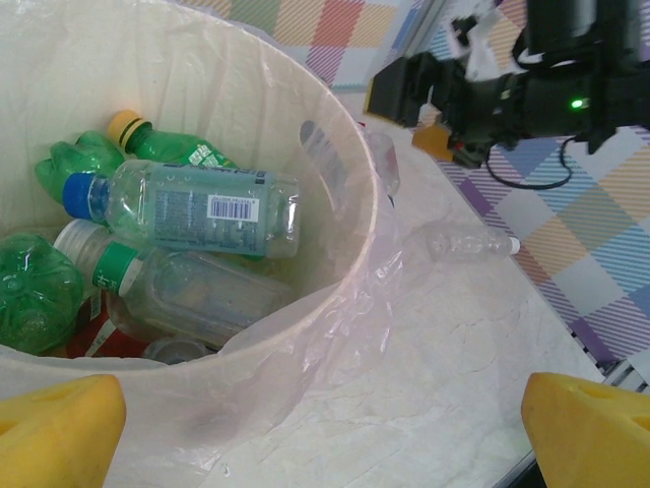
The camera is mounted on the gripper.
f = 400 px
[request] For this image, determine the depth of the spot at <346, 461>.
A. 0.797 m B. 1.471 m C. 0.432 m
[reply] C.
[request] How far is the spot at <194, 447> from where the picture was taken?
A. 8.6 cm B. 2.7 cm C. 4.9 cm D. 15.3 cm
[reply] D.
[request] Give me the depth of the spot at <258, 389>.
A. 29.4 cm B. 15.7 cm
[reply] B.
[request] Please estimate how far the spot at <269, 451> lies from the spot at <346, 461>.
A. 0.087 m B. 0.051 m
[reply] A.
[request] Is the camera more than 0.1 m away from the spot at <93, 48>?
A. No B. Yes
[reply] B.
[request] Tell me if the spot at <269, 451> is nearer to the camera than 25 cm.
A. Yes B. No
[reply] B.
